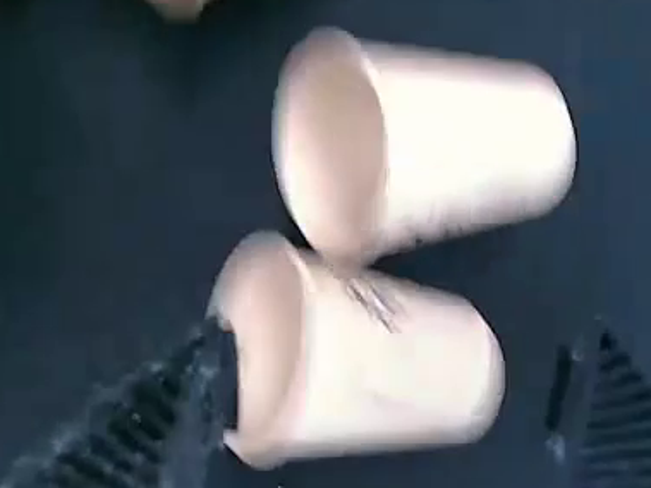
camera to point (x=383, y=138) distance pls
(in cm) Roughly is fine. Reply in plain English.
The depth of point (x=383, y=138) is 23cm.
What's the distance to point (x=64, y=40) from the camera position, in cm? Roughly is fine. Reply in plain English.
Along the camera's viewing axis, point (x=64, y=40) is 26cm out.
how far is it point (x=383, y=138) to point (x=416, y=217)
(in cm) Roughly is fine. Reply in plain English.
The vector from point (x=383, y=138) to point (x=416, y=217) has a length of 3cm.
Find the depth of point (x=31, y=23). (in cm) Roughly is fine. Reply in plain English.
The z-distance from the camera to point (x=31, y=23) is 25cm.
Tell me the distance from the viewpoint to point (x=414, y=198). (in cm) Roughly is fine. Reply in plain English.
As far as I can tell, point (x=414, y=198) is 24cm from the camera.
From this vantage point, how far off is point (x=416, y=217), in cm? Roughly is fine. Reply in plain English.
Looking through the camera, point (x=416, y=217) is about 24cm away.
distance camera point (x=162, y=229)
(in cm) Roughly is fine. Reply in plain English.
Point (x=162, y=229) sits 28cm from the camera.
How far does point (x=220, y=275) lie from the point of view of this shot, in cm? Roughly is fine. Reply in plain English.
Point (x=220, y=275) is at a depth of 29cm.
